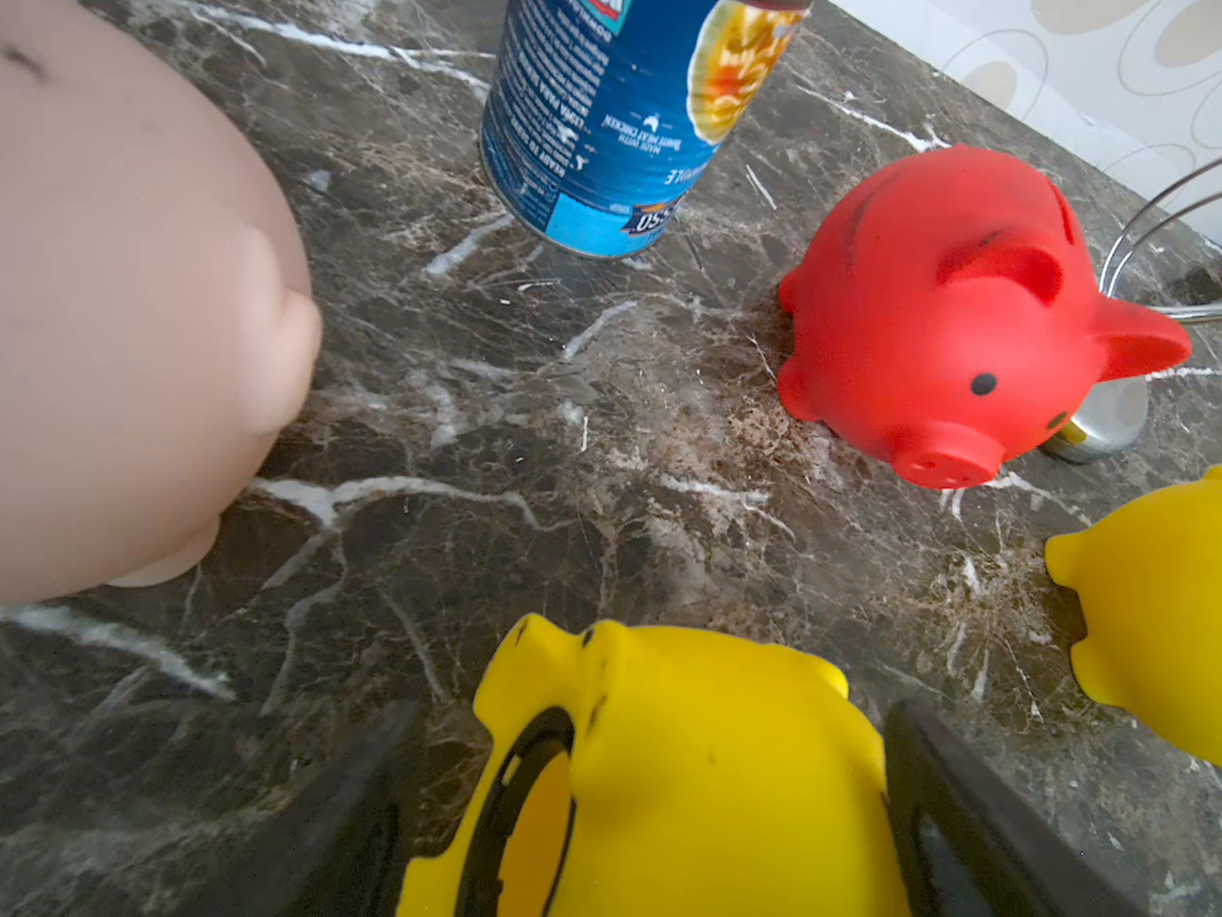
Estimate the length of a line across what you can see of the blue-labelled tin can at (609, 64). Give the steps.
Actual span ~ 8.0 cm
Endpoints: (502, 41), (754, 95)
Span in pixels = sqrt((754 - 502)**2 + (95 - 41)**2) = 258 px
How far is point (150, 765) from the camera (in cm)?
12.6
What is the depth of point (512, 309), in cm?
20.3
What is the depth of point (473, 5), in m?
0.246
